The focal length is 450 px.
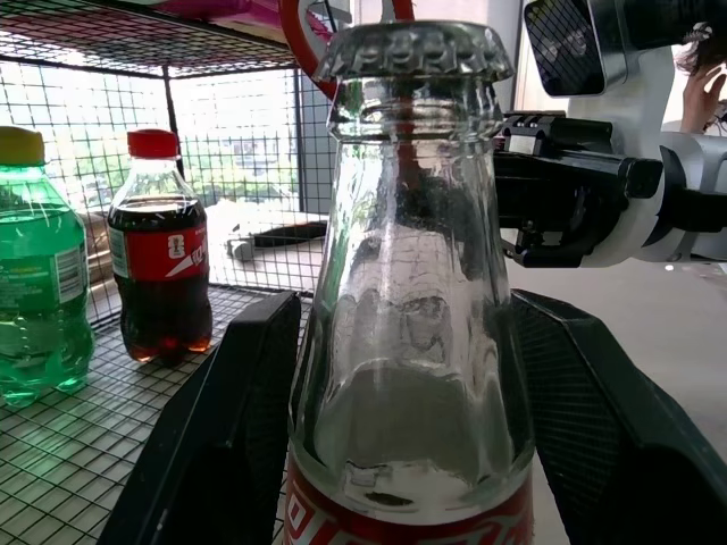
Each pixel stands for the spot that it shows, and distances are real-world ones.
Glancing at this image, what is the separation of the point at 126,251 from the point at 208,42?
14.1 centimetres

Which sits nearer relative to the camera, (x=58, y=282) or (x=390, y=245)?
(x=390, y=245)

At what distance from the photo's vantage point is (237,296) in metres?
0.433

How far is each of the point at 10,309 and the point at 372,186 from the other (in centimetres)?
26.3

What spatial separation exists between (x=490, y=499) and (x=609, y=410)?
0.077ft

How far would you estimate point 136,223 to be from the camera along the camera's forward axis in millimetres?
282

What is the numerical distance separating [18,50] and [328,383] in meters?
0.359

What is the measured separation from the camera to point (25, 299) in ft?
0.812

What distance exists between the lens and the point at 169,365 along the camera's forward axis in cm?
32.1

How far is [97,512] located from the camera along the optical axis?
19.9cm

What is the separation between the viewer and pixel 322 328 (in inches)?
3.11

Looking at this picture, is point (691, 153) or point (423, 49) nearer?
point (423, 49)

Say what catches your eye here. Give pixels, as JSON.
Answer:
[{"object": "bottle", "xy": [414, 317]}]

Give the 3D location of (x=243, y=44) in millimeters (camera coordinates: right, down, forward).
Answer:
(-76, -146, 281)

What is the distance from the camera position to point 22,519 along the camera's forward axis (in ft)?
0.644

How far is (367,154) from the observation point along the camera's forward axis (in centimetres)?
8.0

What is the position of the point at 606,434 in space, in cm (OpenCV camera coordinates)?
(3.4, 2.3, 6.3)

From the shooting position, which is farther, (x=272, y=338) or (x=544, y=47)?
(x=544, y=47)
